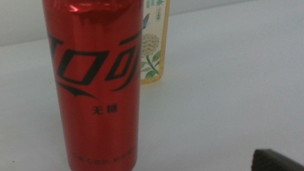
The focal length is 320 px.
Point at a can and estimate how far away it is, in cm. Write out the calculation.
Pixel: (93, 80)
Edge pixels: (55, 80), (139, 73)
Apparent size = √((139 − 55)² + (80 − 73)²) = 84 px
True size ≈ 5.4 cm
Distance from the camera = focal length × true size ÷ apparent size = 320 × 5.4 ÷ 84 = 20.6 cm
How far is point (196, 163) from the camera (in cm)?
27.1
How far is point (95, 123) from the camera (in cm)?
21.3
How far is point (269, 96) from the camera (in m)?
0.340
